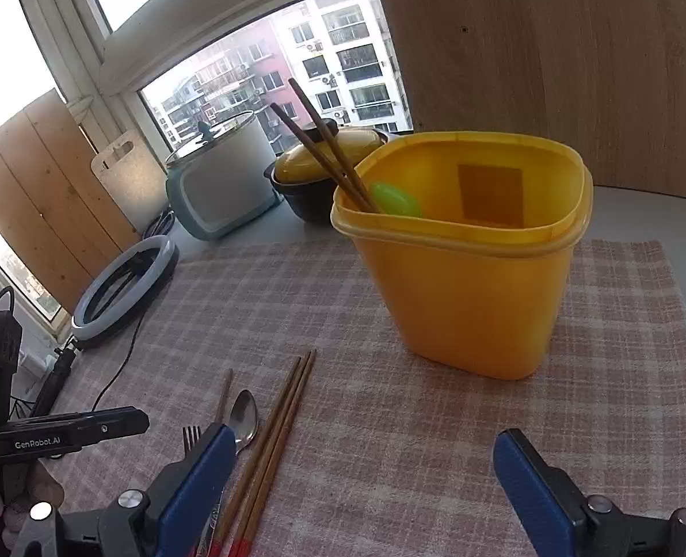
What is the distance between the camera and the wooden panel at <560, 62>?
29.5 cm
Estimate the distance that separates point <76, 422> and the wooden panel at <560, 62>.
55.9 cm
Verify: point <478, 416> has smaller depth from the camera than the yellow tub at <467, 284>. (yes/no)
no
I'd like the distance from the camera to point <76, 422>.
17.0 cm
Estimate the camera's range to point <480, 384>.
23.6 cm
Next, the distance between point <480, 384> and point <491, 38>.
37.6 cm
